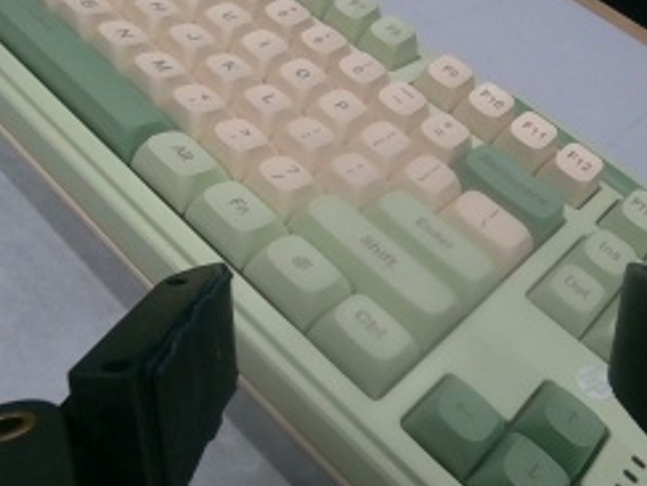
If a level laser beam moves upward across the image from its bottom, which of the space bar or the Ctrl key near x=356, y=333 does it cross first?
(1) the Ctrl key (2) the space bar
(1)
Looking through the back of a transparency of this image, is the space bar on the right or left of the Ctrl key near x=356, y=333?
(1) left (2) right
(2)
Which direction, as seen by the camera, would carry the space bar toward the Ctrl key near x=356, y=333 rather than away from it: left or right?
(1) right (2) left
(1)
